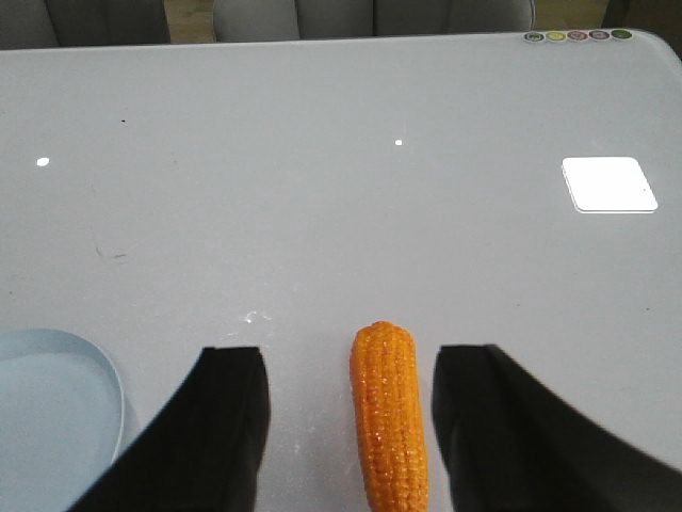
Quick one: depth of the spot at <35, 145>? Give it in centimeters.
60.4
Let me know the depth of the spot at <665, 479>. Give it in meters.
0.069
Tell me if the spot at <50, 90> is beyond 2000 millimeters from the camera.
no
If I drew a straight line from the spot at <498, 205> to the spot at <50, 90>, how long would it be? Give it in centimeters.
57.8
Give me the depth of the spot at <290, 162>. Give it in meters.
0.560
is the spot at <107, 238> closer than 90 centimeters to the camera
yes
